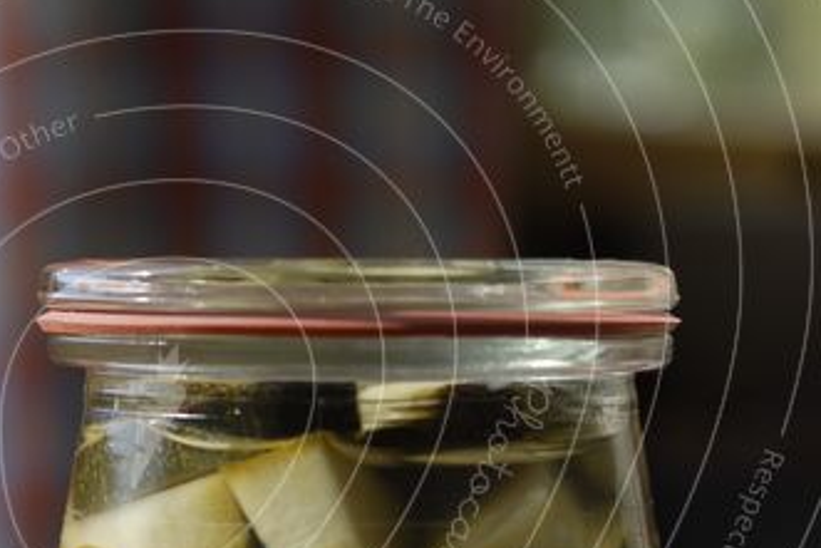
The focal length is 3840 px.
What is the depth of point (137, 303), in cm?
42.0
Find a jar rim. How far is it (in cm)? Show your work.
Location: (355, 298)
Opposite edges: (43, 298), (673, 298)
Apparent size = 673 − 43 = 630 px
True size ≈ 6.8 cm
Distance from the camera = focal length × true size / apparent size = 3840 × 6.8 / 630 = 41.4 cm
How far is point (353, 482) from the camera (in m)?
0.403
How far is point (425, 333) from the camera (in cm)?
40.9
